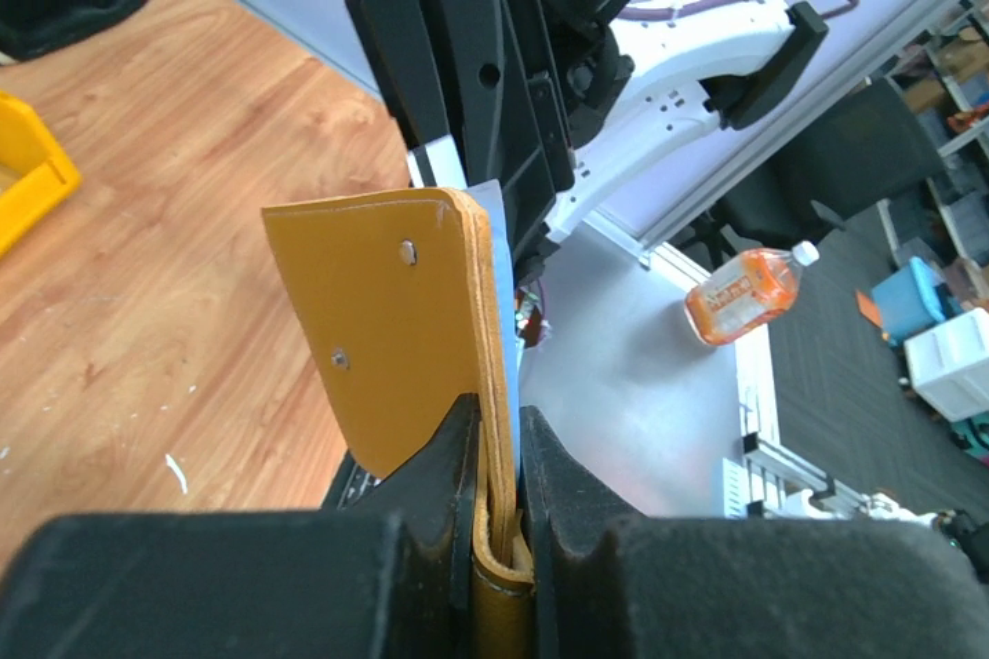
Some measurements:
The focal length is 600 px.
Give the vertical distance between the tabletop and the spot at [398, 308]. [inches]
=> 14.9
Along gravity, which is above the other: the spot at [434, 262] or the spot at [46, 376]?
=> spot at [434, 262]
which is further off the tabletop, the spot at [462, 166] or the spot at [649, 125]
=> spot at [462, 166]
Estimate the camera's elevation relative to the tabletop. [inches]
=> 19.7
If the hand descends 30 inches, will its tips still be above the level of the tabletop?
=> No
